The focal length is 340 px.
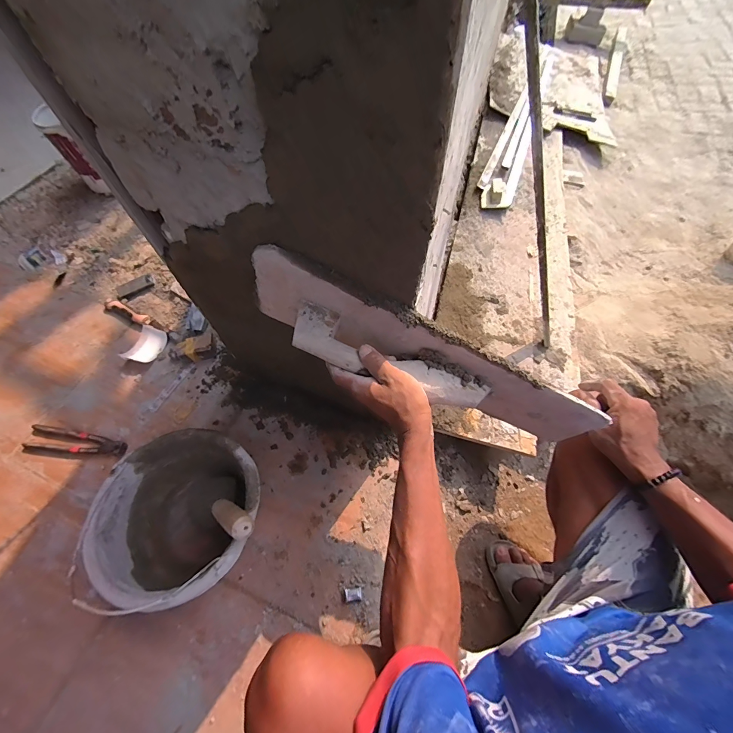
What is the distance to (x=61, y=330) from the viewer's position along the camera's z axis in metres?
0.836

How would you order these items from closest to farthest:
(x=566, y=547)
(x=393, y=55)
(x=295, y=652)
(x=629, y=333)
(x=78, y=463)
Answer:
(x=393, y=55)
(x=295, y=652)
(x=566, y=547)
(x=78, y=463)
(x=629, y=333)

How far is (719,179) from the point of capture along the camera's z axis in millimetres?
1374

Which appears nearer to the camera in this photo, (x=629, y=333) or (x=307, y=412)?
(x=307, y=412)

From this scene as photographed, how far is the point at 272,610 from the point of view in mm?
579

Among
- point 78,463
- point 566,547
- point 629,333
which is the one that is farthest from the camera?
point 629,333

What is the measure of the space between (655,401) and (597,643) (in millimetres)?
661

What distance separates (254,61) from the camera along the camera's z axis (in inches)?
9.11

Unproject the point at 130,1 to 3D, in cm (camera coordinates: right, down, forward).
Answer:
(-16.6, -25.6, 23.6)

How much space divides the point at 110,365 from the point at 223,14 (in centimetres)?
79.8

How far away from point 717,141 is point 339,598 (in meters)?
2.305

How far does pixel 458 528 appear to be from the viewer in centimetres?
70.1

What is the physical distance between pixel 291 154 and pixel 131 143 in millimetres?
200

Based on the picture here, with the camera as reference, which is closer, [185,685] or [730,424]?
[185,685]

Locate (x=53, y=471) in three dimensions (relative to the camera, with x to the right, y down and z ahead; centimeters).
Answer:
(-63.4, 21.2, 68.6)

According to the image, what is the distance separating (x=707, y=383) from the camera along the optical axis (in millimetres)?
711

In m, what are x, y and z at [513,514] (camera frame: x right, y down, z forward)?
(0.316, 0.318, 0.729)

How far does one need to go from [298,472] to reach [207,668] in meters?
0.329

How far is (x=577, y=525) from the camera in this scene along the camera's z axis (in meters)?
0.489

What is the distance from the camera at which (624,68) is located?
5.959ft

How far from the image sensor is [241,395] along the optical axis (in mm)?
759

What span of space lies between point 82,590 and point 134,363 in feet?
1.569

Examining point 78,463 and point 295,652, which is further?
point 78,463
